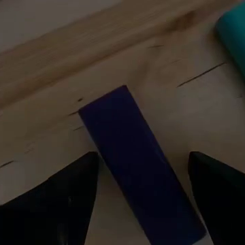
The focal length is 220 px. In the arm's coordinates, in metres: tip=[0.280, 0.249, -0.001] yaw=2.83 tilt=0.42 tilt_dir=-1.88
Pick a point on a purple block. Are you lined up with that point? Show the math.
Purple block: at (122, 122)
Going straight down, the gripper lands at: (144, 162)
Offset right in the image ≈ -0.011 m
Offset up in the image ≈ 0.018 m
Image right, in the arm's axes = (cos(yaw), sin(yaw)) = (cos(2.83), sin(2.83)) = (-0.952, 0.307)
Image up, in the arm's axes = (-sin(yaw), cos(yaw)) = (-0.307, -0.952)
Move = offset right × image right + offset up × image up = -0.011 × (-0.952, 0.307) + 0.018 × (-0.307, -0.952) = (0.005, -0.021) m
Goal = tip + move = (0.280, 0.249) + (0.005, -0.021) = (0.285, 0.228) m
Length of the move = √(0.005² + (-0.021)²) = 0.022 m
Lined up (within 0.02 m)? 0.022 ≥ 0.02, so no
